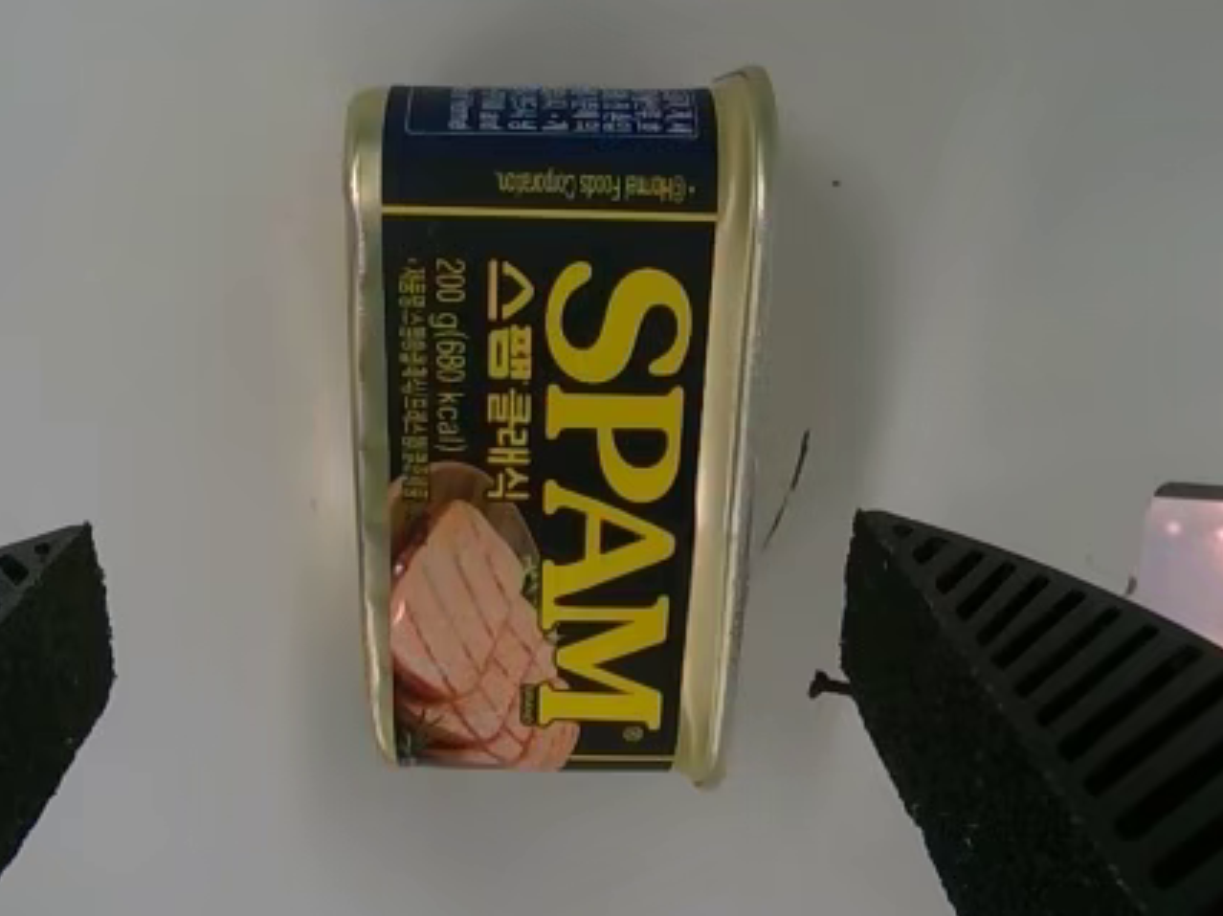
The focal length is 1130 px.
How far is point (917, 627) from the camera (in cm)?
10.5
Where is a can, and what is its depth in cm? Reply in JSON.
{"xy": [558, 242], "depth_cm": 13.6}
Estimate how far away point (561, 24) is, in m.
0.18
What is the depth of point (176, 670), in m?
0.21
